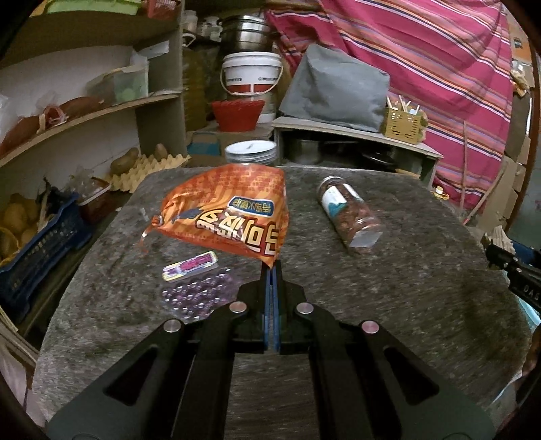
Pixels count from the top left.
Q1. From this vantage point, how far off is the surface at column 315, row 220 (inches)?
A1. About 13 inches from the camera.

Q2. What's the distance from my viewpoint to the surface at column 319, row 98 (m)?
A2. Roughly 0.81 meters.

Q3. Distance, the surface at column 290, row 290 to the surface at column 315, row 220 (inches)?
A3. It comes to 10 inches.

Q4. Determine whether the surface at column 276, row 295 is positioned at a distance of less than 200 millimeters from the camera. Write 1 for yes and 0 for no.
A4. 1

